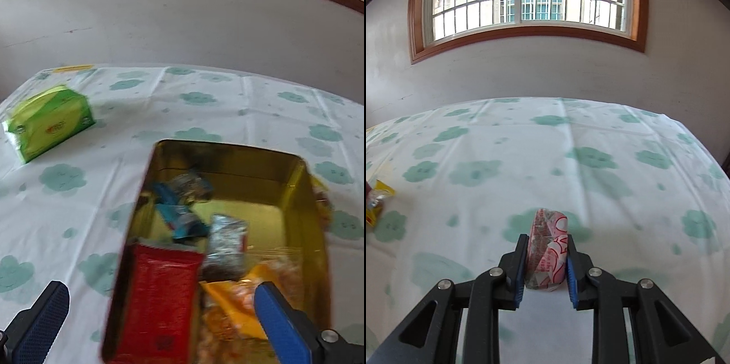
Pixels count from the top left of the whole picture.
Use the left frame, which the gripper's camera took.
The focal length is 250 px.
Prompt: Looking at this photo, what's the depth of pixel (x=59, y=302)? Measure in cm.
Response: Roughly 8.7 cm.

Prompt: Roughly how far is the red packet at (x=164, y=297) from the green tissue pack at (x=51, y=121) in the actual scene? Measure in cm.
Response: Approximately 30.1 cm.

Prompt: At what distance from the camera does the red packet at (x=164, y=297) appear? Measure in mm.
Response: Around 184 mm.

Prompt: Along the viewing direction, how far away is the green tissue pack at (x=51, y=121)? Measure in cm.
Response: Its depth is about 33.7 cm.

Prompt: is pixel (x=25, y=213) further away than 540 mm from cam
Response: no

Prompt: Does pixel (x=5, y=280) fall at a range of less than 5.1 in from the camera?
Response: no

